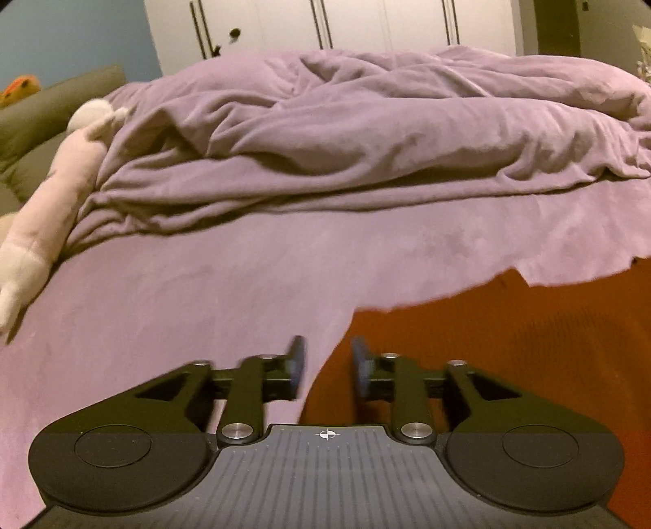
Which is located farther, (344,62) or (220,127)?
(344,62)

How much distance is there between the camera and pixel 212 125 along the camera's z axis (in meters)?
0.443

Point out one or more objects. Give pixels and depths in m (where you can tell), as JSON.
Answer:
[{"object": "rust-red knit sweater", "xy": [508, 337], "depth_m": 0.184}, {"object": "pale plush toy", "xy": [49, 212]}, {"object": "crumpled purple duvet", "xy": [366, 134], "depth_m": 0.368}]

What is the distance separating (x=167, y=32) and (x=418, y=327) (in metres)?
2.512

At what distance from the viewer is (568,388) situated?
0.136 metres

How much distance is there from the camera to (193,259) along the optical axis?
37.0 centimetres

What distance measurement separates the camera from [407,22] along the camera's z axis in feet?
4.502

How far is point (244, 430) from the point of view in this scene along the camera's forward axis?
0.200 feet

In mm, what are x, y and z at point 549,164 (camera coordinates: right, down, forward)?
(323, -153, 336)

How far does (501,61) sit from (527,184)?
369 millimetres

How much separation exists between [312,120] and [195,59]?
201.8 cm

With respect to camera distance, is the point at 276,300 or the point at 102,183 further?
the point at 102,183

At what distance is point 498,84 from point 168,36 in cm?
228.9

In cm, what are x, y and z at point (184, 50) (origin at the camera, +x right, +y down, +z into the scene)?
(-102.1, -157.9, 159.2)

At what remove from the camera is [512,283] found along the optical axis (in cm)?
21.4

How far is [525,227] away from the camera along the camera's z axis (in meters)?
0.287

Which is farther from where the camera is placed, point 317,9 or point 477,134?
point 317,9

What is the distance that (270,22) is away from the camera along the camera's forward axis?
1.463 meters
